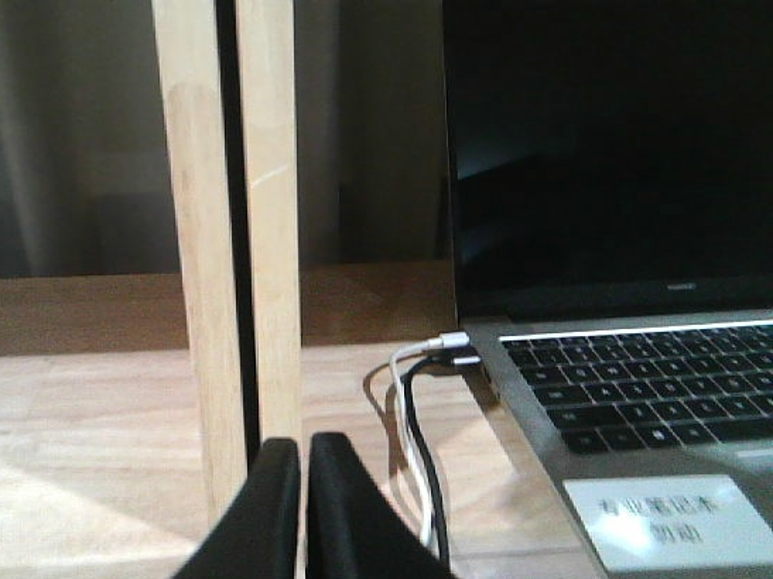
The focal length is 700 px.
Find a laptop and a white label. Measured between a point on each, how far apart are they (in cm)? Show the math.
Laptop: pixel (611, 120), depth ≈ 45.9 cm
White label: pixel (677, 521), depth ≈ 30.9 cm
Offset in the image plane ≈ 22.0 cm
Depth offset = 45.9 - 30.9 = 15.0 cm
Straight-line distance = sqrt(offset in the image plane^2 + depth offset^2) = sqrt(22.0^2 + 15.0^2) = 26.6 cm
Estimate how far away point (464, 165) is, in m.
0.460
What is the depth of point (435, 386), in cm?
42.2
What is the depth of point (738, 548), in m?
0.296
